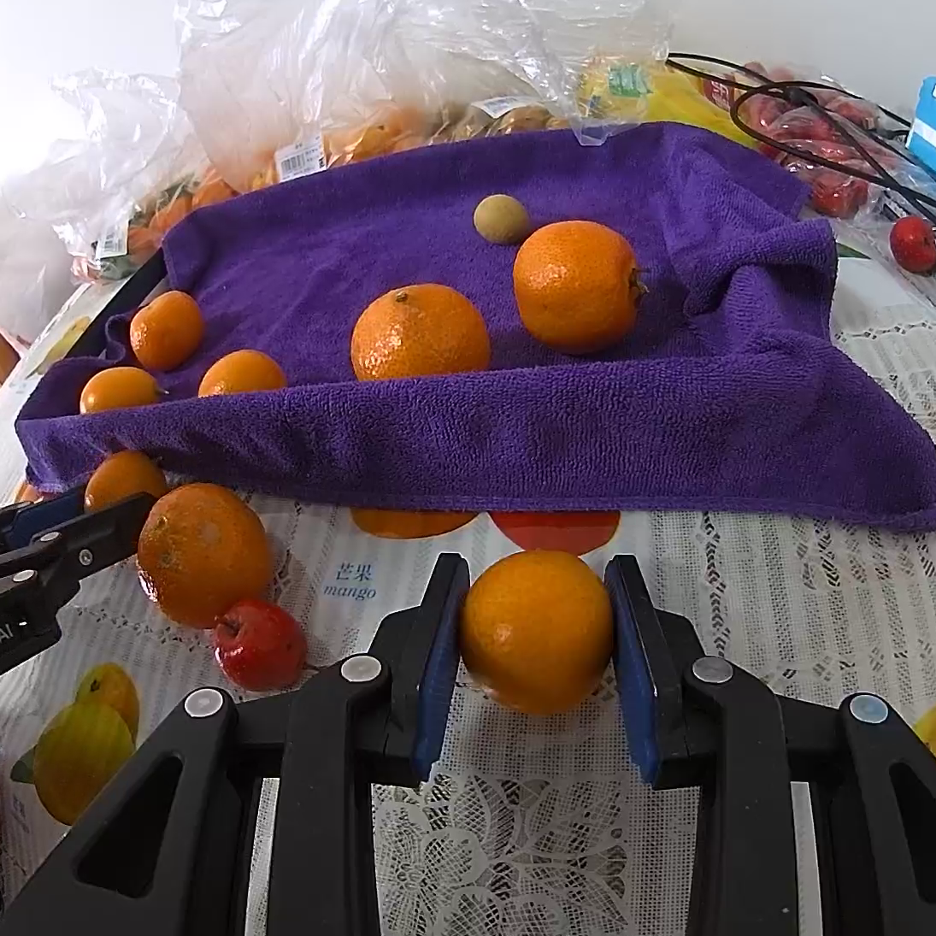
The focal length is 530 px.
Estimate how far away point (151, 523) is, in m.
0.12
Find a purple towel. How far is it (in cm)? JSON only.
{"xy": [728, 400], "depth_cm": 11.5}
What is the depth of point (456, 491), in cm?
14.0
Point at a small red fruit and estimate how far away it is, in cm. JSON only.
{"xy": [258, 639], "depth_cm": 10.9}
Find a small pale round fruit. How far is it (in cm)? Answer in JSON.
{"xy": [500, 219], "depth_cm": 22.1}
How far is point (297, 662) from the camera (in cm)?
11.5
